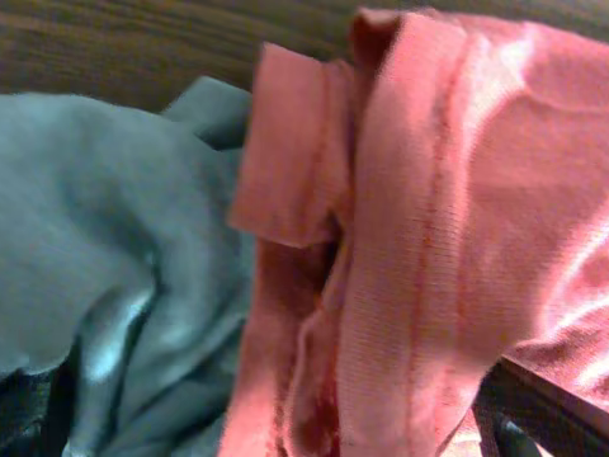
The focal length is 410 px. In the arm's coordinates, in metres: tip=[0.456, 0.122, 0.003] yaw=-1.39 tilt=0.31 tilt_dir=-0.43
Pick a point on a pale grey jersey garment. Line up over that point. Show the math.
Pale grey jersey garment: pixel (65, 189)
Where the gripper would land: (269, 374)
Gap right in the image ~ -0.039 m
Gap up in the image ~ 0.044 m
Image right, in the arm's axes = (cos(yaw), sin(yaw)) = (cos(-1.39), sin(-1.39)) = (0.180, -0.984)
Image up, in the arm's axes = (-sin(yaw), cos(yaw)) = (0.984, 0.180)
Move = gap right * image right + gap up * image up = -0.039 * (0.180, -0.984) + 0.044 * (0.984, 0.180) = (0.036, 0.046) m
Target = tip + move = (0.456, 0.122) + (0.036, 0.046) = (0.492, 0.168) m
Distance to move = sqrt(0.036**2 + 0.046**2) = 0.058 m
Lined up already (within 0.02 m)? 0.058 >= 0.02, so no
